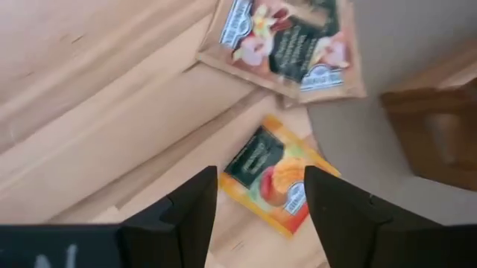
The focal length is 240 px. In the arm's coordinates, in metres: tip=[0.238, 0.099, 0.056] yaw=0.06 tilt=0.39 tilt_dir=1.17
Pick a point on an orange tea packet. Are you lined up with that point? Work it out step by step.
Orange tea packet: pixel (262, 177)
Going straight down, the gripper lands at: (238, 162)
Error right in the image ~ 0.018 m
Error up in the image ~ -0.012 m
Image right, in the arm's axes = (cos(yaw), sin(yaw)) = (cos(0.06), sin(0.06)) = (0.998, 0.060)
Image up, in the arm's axes = (-sin(yaw), cos(yaw)) = (-0.060, 0.998)
Move = error right * image right + error up * image up = 0.018 * (0.998, 0.060) + (-0.012) * (-0.060, 0.998) = (0.019, -0.011) m
Target = tip + move = (0.238, 0.099) + (0.019, -0.011) = (0.257, 0.088) m
Length of the move = sqrt(0.019**2 + (-0.011)**2) = 0.022 m
Lined up (within 0.02 m)? 0.022 >= 0.02, so no
